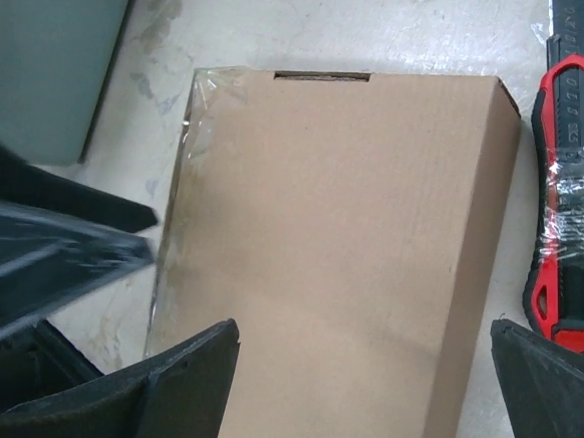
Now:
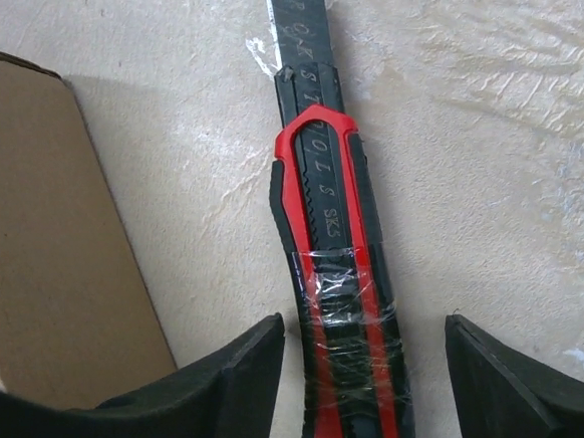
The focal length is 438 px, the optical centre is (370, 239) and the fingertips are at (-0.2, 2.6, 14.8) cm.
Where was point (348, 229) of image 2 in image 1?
out of view
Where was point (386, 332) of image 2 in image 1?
out of view
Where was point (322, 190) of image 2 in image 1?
[569, 110]
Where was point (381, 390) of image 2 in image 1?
out of view
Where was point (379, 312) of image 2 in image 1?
out of view
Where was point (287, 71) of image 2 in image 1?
[556, 36]
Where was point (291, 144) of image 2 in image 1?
[552, 80]
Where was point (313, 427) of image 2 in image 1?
[537, 270]
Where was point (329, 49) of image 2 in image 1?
out of view
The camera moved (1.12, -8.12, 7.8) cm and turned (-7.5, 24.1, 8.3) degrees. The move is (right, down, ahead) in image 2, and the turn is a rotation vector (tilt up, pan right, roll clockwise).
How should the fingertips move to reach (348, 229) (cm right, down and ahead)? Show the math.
Match in image 1: out of view, so can't triangulate
Depth by eye ≈ 13.4 cm
Right of the camera = (x - centre x) · depth / focal length = (348 - 370) · 13.4 / 438 = -0.7 cm
Down from the camera = (y - centre y) · depth / focal length = (229 - 239) · 13.4 / 438 = -0.3 cm
From the fingertips = (right, down, depth) - fingertips = (-0.7, -0.3, 13.4) - (-0.2, 2.6, 14.8) = (-0.5, -2.9, -1.4) cm
Between the fingers? no
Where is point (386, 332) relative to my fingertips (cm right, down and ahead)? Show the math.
Match in image 1: out of view, so can't triangulate
Depth by eye ≈ 13.6 cm
Right of the camera = (x - centre x) · depth / focal length = (386 - 370) · 13.6 / 438 = 0.5 cm
Down from the camera = (y - centre y) · depth / focal length = (332 - 239) · 13.6 / 438 = 2.9 cm
From the fingertips = (right, down, depth) - fingertips = (0.5, 2.9, 13.6) - (-0.2, 2.6, 14.8) = (0.7, 0.3, -1.2) cm
Between the fingers? yes
